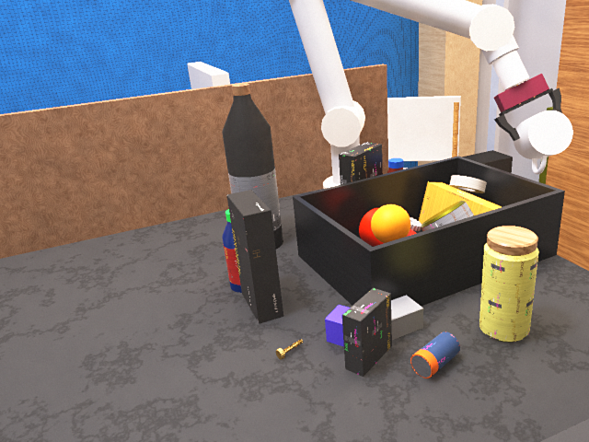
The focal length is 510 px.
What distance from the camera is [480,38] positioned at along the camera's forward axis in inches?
40.95

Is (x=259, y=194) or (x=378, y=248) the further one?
(x=259, y=194)

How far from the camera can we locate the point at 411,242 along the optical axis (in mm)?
713

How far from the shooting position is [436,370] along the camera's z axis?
0.613 metres

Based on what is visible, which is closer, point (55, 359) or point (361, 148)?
point (55, 359)

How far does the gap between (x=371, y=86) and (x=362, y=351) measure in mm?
847

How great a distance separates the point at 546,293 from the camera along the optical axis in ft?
2.500

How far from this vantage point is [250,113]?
35.16 inches

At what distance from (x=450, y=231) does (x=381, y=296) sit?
0.565 feet

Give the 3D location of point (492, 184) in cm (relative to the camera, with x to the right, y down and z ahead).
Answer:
(38.1, -7.0, 95.4)

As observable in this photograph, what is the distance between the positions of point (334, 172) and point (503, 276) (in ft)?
2.025

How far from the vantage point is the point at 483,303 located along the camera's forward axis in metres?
0.669

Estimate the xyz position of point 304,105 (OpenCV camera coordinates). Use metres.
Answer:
(0.024, -0.283, 1.244)

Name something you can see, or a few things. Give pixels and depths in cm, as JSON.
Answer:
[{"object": "battery", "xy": [435, 354], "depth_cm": 61.5}, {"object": "block", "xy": [405, 317], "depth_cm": 69.1}, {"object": "jar", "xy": [508, 283], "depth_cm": 62.6}, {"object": "box", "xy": [256, 254], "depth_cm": 72.2}]

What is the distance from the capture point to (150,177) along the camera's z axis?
1.175 meters

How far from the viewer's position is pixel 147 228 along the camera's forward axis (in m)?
1.144

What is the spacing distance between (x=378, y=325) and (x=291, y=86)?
0.743 meters

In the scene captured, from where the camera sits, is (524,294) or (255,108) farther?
(255,108)
